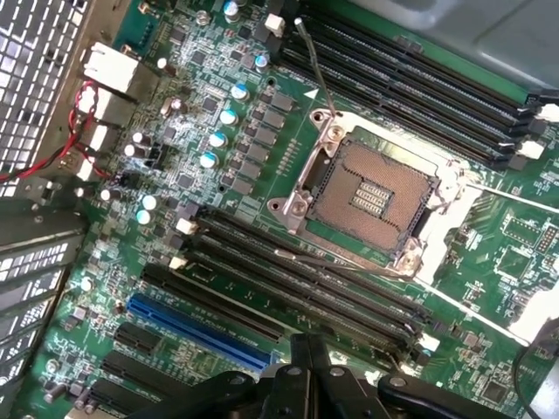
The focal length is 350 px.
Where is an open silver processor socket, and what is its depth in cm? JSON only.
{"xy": [371, 195], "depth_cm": 19.8}
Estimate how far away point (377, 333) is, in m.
0.203
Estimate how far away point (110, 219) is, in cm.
20.6
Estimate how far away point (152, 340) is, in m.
0.207
